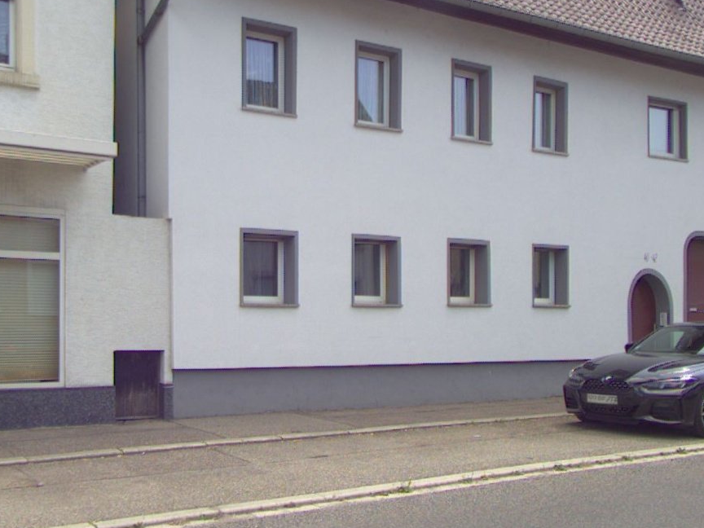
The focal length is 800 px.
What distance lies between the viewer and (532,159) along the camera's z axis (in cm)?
1454

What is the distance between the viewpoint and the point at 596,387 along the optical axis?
430 inches

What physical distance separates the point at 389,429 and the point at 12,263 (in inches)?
198

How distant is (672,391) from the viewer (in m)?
10.4

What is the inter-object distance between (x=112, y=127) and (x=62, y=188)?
247cm

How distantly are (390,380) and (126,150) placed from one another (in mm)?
5179

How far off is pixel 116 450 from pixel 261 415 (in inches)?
108

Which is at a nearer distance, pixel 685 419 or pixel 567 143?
pixel 685 419

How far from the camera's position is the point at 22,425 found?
29.2ft

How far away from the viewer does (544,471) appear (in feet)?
25.8

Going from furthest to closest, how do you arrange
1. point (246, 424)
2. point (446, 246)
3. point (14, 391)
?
1. point (446, 246)
2. point (246, 424)
3. point (14, 391)

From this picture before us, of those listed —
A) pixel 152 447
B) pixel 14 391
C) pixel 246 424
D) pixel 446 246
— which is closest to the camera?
pixel 152 447

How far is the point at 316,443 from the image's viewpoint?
875cm

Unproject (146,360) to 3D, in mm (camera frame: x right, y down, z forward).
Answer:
(-2692, 1217, 10224)

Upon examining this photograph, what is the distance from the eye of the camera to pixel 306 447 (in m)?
8.54

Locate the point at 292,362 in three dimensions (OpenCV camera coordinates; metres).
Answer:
(-0.86, 1.35, 11.50)

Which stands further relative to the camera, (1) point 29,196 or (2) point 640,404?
(2) point 640,404

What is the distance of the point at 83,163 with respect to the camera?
9.61 m

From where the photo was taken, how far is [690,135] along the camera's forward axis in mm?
17122

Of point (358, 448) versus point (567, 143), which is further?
point (567, 143)

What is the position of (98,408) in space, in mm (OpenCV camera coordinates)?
(-3156, 1730, 9594)

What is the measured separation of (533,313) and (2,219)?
29.7ft

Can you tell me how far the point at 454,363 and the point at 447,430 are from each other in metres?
3.45
